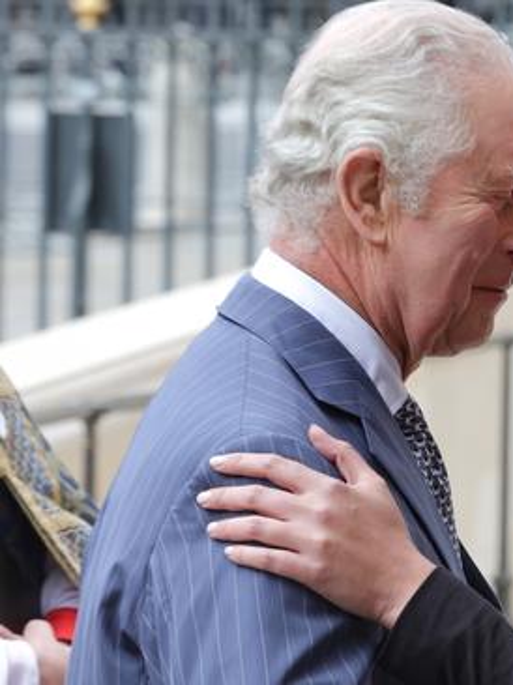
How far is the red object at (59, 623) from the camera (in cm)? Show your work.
Opposite edges: (65, 607), (65, 644)
True size ≈ 5.7 cm
Size in the image = 644 − 607 = 37 px
Focal length ≈ 3870 px
Depth = focal length × true size ÷ size in the image = 3870 × 5.7 ÷ 37 = 596.2 cm
